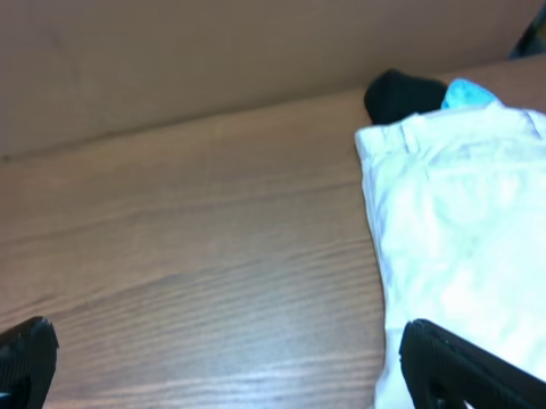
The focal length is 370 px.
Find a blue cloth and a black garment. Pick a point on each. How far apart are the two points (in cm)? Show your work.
Blue cloth: at (469, 93), depth ≈ 48.8 cm
Black garment: at (402, 96), depth ≈ 51.5 cm
Gap across the image ≈ 7.7 cm
Depth gap = 51.5 - 48.8 = 2.7 cm
Distance = sqrt(gap across the image^2 + depth gap^2) = sqrt(7.7^2 + 2.7^2) = 8.2 cm
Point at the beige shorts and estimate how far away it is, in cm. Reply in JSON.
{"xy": [470, 228], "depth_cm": 38.1}
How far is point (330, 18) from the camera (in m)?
0.47
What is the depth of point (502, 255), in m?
0.36
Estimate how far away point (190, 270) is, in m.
0.45
